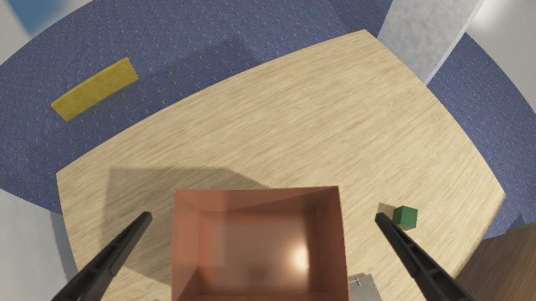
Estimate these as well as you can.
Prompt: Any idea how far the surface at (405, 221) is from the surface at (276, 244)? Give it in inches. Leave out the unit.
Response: 12.5

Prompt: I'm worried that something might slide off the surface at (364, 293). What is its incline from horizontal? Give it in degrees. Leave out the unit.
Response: 30

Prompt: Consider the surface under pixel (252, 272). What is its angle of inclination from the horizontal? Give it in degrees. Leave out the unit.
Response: 0

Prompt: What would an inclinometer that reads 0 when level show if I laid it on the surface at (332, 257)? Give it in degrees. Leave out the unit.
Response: 90

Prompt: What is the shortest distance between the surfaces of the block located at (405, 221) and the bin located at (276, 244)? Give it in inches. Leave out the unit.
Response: 7.7

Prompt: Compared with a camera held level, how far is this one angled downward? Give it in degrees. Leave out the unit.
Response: 64

